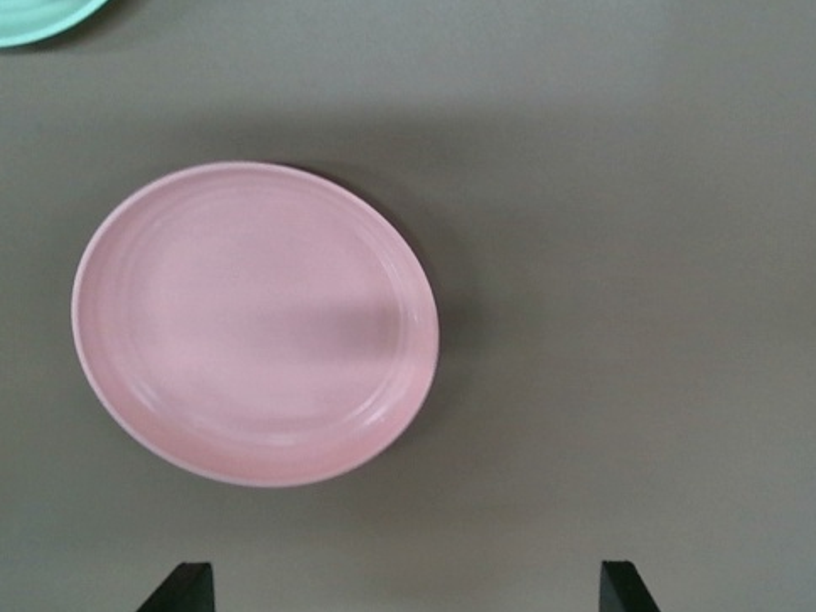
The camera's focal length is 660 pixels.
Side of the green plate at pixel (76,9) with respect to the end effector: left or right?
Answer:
Left.
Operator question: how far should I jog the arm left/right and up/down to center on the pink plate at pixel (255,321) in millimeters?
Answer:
Left by 104 millimetres / up by 47 millimetres.
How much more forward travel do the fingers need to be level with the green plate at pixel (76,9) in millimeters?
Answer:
About 151 millimetres.
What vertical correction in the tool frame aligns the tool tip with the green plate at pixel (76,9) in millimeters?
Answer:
Up by 196 millimetres.
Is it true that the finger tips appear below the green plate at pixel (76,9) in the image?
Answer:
Yes.
